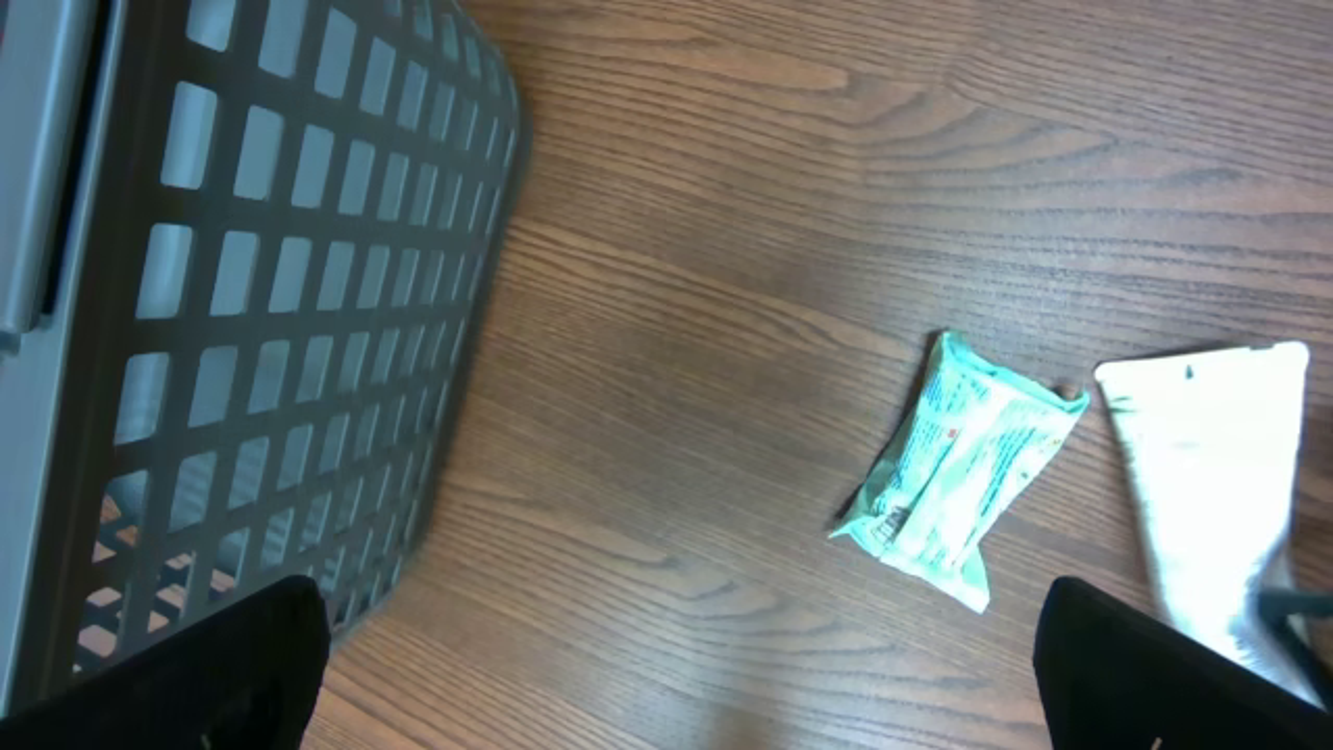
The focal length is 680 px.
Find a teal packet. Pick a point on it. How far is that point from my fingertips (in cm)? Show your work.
Where the fingertips would meet: at (662, 617), depth ~ 9.5 cm
Teal packet: at (988, 426), depth ~ 34.0 cm
Forward = object depth - fingertip depth = 34.0 - 9.5 = 24.5 cm
Right of the fingertips ~ 16.2 cm
Down from the fingertips ~ -0.9 cm
Straight-line distance = sqrt(forward**2 + right**2 + down**2) = sqrt(24.5**2 + 16.2**2 + (-0.9)**2) = 29.4 cm
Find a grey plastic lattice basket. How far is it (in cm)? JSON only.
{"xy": [234, 386], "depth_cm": 21.7}
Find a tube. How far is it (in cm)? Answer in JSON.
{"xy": [1204, 407], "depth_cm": 32.0}
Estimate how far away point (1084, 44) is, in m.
0.33
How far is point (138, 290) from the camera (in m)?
0.16
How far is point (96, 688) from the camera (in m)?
0.07
